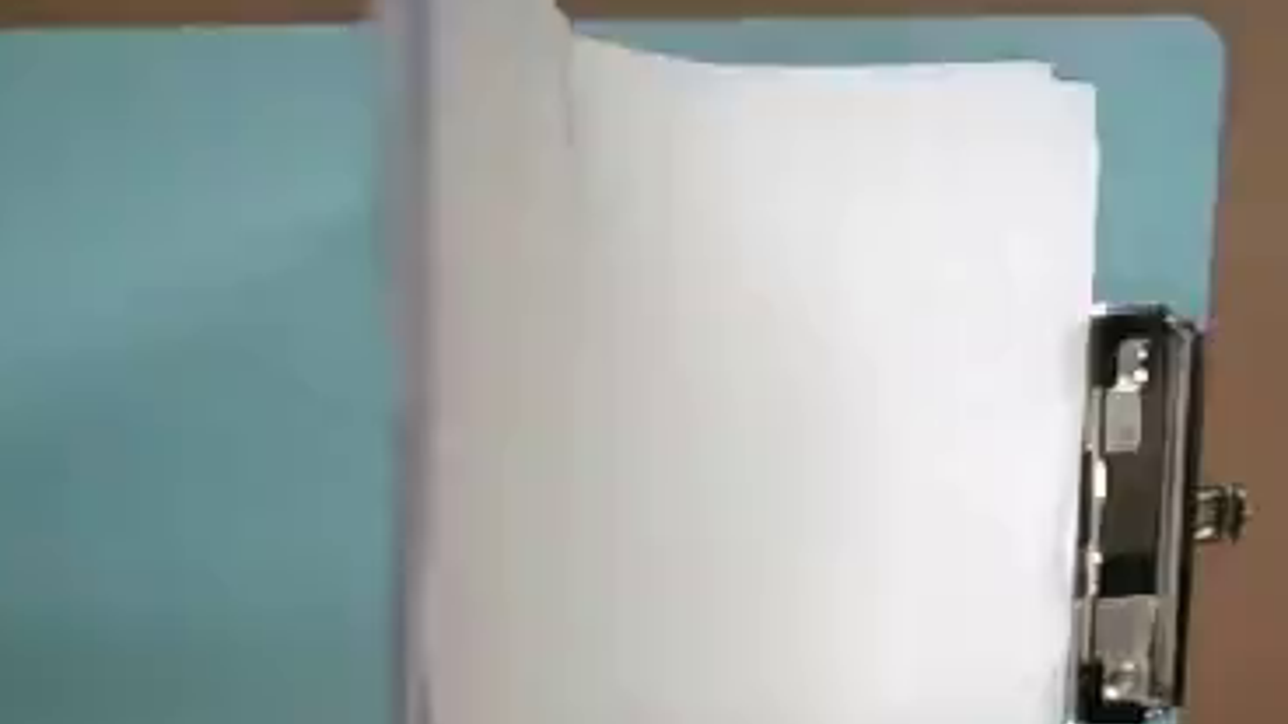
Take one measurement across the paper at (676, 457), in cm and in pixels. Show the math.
Actual size ≈ 14.8 cm
Endpoints: (407, 476), (1077, 430)
Size in pixels = sqrt((1077 - 407)^2 + (476 - 430)^2) = 672 px
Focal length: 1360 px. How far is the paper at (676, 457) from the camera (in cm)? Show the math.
Distance = focal length * actual size / size in pixels = 1360 * 14.8 / 672 = 30.0 cm
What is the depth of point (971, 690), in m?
0.31
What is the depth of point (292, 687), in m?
0.30
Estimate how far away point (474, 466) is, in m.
0.28
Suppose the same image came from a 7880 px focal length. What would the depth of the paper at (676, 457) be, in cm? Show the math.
Distance = focal length * actual size / size in pixels = 7880 * 14.8 / 672 = 173.5 cm
